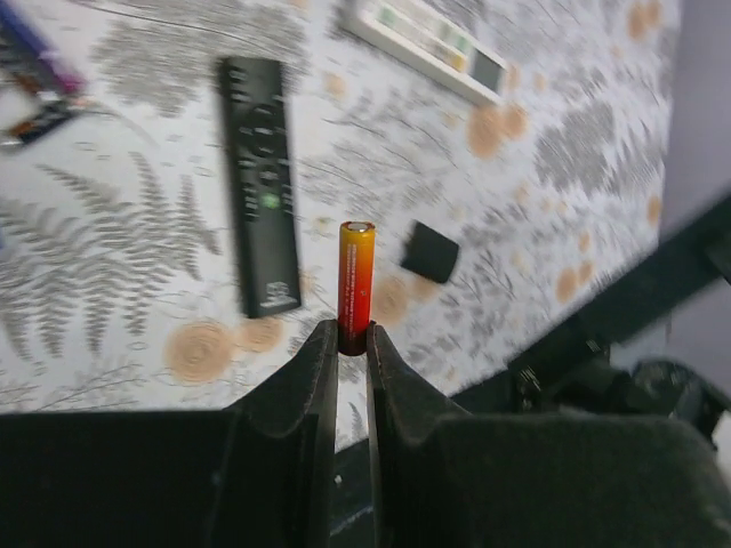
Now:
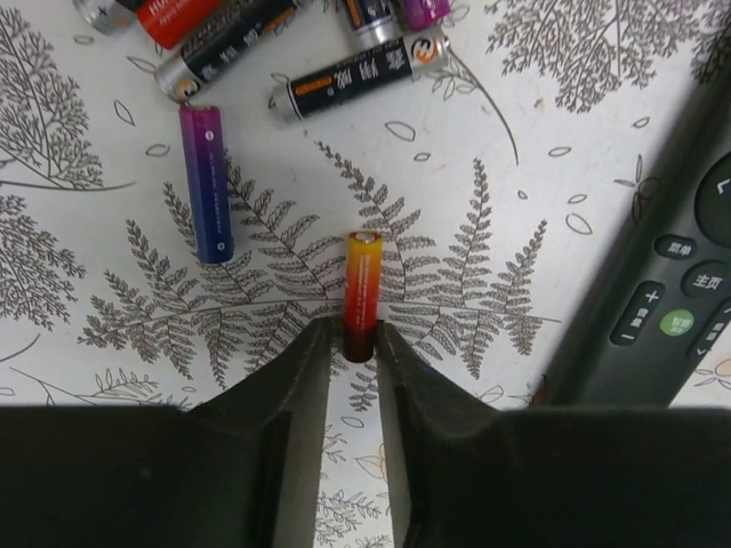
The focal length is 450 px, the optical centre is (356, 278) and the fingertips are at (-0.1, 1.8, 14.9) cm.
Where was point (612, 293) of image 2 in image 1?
[236, 198]
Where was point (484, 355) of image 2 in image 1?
[197, 264]
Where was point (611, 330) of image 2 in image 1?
[243, 215]
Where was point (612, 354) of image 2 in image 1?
[253, 228]
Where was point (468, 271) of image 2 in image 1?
[159, 214]
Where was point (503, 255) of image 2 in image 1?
[174, 199]
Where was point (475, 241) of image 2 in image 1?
[154, 195]
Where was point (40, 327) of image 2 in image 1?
out of view
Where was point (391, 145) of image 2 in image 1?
[83, 155]
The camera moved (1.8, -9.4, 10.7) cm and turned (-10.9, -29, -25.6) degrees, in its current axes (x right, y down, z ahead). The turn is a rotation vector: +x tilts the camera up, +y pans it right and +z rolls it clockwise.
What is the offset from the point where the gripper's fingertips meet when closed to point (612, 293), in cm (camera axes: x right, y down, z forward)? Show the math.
In image 1: (236, 198)
Lens distortion: small
With the camera's turn undone = (236, 198) rotated by (10.9, 29, 25.6) degrees = (533, 109)
Parallax in y = 109 − 293 = -184 px
Pixels from centre = 109 − 278 = -169 px
Depth = (focal length × move down − pixels from centre × move ahead) / parallax = (450 × (-9.4) − (-169) × 10.7) / (-184) = (-4230 − (-1808.3)) / (-184) = -2421.7 / (-184) = 13.2 cm
Right of the camera = (x − centre x) × depth / focal length = (612 − 356) × 13.2 / 450 = 7.5 cm
Down from the camera = (y − centre y) × depth / focal length = (293 − 278) × 13.2 / 450 = 0.4 cm
Offset = (right, down, depth) − fingertips = (7.5, 0.4, 13.2) − (-0.1, 1.8, 14.9) = (7.6, -1.4, -1.7) cm
Between the fingers? no
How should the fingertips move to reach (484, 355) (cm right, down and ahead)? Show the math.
In image 1: (197, 264)
Lens distortion: small
With the camera's turn undone = (197, 264) rotated by (10.9, 29, 25.6) degrees = (465, 163)
Parallax in y = 163 − 355 = -192 px
Pixels from centre = 163 − 278 = -115 px
Depth = (focal length × move down − pixels from centre × move ahead) / parallax = (450 × (-9.4) − (-115) × 10.7) / (-192) = (-4230 − (-1230.5)) / (-192) = -2999.5 / (-192) = 15.6 cm
Right of the camera = (x − centre x) × depth / focal length = (484 − 356) × 15.6 / 450 = 4.4 cm
Down from the camera = (y − centre y) × depth / focal length = (355 − 278) × 15.6 / 450 = 2.7 cm
Offset = (right, down, depth) − fingertips = (4.4, 2.7, 15.6) − (-0.1, 1.8, 14.9) = (4.5, 0.9, 0.7) cm
Between the fingers? maybe
